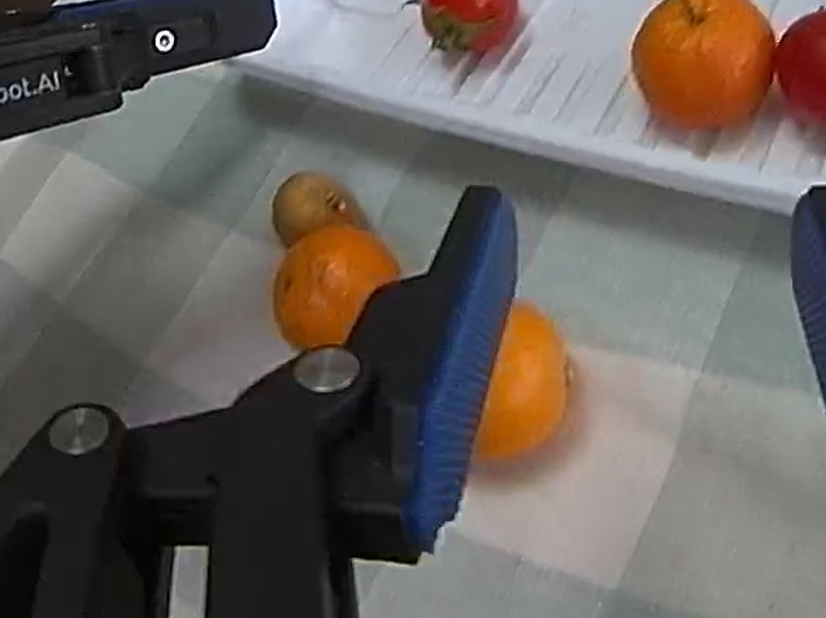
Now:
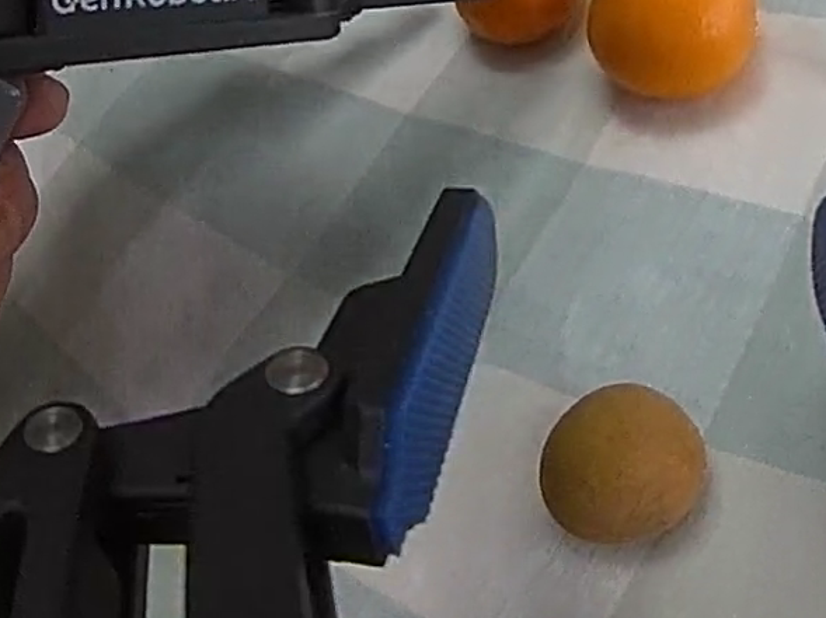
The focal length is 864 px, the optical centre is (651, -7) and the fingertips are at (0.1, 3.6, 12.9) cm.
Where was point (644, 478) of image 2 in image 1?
out of view
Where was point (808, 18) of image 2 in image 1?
[635, 359]
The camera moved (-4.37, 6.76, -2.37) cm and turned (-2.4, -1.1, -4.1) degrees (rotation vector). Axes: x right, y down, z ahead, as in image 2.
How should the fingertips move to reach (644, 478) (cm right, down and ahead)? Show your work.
Match in image 1: out of view, so can't triangulate
Depth ≈ 12.1 cm
Right of the camera ≈ -0.1 cm
Down from the camera ≈ 7.7 cm
Offset = (right, down, depth) - fingertips = (-0.1, 7.7, 12.1) - (0.1, 3.6, 12.9) = (-0.2, 4.1, -0.8) cm
Between the fingers? no
